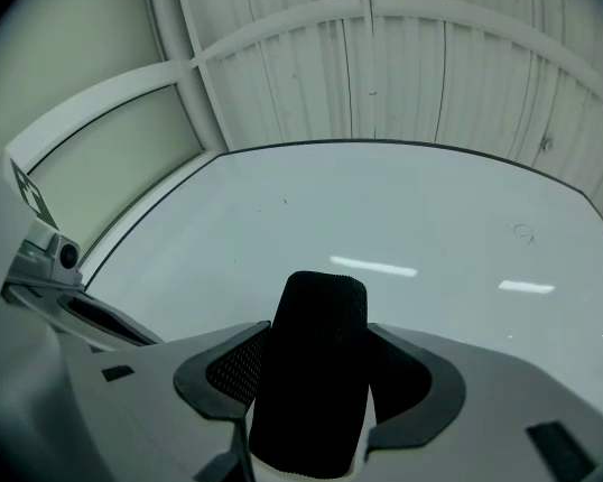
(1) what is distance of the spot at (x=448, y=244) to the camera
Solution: 13.0cm
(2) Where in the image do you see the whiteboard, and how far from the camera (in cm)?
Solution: (x=451, y=243), 13.0cm
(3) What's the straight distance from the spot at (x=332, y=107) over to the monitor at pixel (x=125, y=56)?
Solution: This photo doesn't show any monitor.
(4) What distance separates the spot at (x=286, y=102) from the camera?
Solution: 126.9cm
